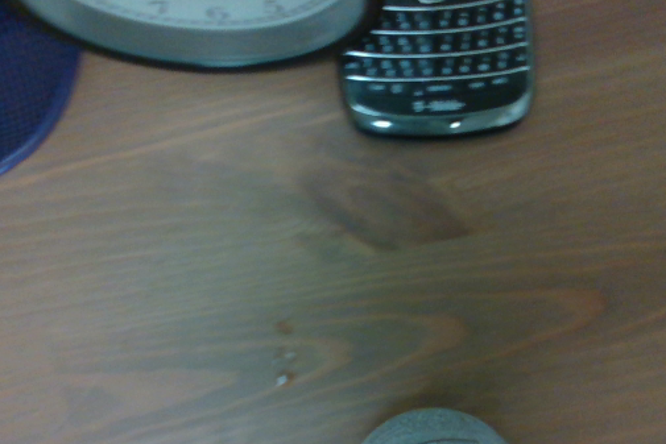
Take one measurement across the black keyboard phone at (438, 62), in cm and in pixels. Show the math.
Physical size ≈ 5.8 cm
Opposite edges: (340, 62), (532, 62)
Size in the image = 532 - 340 = 192 px
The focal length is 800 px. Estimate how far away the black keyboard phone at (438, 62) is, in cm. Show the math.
Depth = focal length × physical size / size in the image = 800 × 5.8 / 192 = 24.2 cm
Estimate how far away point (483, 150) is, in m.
0.258
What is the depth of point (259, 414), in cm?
26.6
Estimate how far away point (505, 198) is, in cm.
25.9
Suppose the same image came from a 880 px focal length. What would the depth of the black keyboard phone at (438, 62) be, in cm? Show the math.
Depth = focal length × physical size / size in the image = 880 × 5.8 / 192 = 26.6 cm
